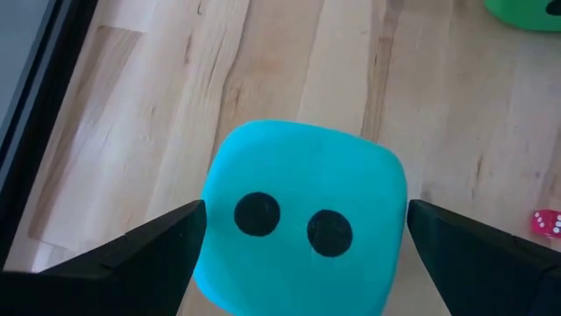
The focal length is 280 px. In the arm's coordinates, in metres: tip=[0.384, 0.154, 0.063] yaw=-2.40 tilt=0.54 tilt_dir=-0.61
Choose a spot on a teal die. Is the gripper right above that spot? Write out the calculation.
Teal die: at (304, 192)
Spot straight below the gripper: (309, 210)
Error right in the image ≈ -0.002 m
Error up in the image ≈ 0.007 m
Image right, in the arm's axes = (cos(yaw), sin(yaw)) = (cos(-2.40), sin(-2.40)) = (-0.737, -0.675)
Image up, in the arm's axes = (-sin(yaw), cos(yaw)) = (0.675, -0.737)
Move = error right × image right + error up × image up = -0.002 × (-0.737, -0.675) + 0.007 × (0.675, -0.737) = (0.006, -0.004) m
Goal = tip + move = (0.384, 0.154) + (0.006, -0.004) = (0.390, 0.150) m
Distance to move = √(0.006² + (-0.004)²) = 0.007 m
Lined up (within 0.02 m)? 0.007 < 0.02, so yes
